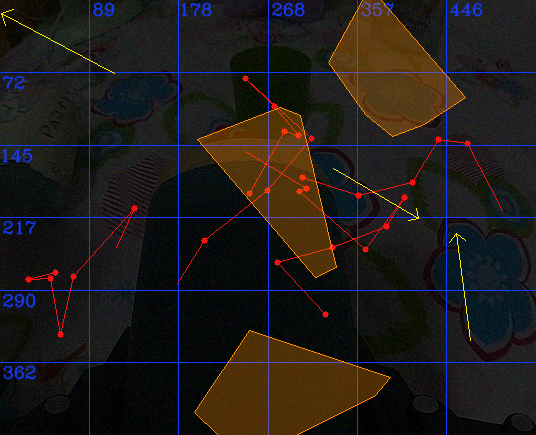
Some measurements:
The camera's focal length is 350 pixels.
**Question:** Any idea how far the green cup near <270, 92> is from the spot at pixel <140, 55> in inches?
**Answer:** Approx. 7.9 in.

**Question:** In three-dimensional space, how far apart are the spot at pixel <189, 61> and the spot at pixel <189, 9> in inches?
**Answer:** Approx. 6.9 in.

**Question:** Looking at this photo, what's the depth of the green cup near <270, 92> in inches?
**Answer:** Approx. 8.1 in.

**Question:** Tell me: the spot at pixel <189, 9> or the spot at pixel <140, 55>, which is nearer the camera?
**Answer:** The spot at pixel <140, 55>.

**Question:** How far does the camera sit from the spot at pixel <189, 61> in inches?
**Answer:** Approx. 12.0 in.

